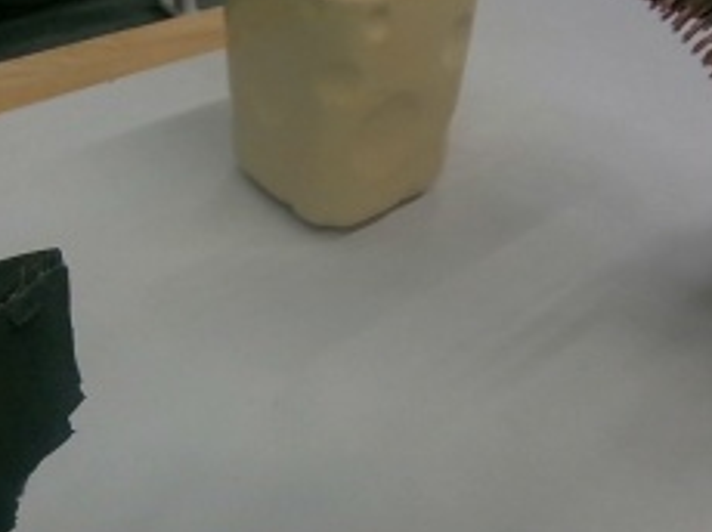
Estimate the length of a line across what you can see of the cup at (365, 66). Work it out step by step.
Real span ≈ 9.7 cm
Edges: (230, 66), (462, 66)
Span in the image = 462 − 230 = 232 px
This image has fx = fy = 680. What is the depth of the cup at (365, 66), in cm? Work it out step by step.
Depth = focal length × real span ÷ span in the image = 680 × 9.7 ÷ 232 = 28.4 cm
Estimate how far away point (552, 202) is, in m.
0.33
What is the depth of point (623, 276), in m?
0.29
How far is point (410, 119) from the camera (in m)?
0.28
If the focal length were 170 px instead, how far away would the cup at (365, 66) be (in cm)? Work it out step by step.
Depth = focal length × real span ÷ span in the image = 170 × 9.7 ÷ 232 = 7.1 cm
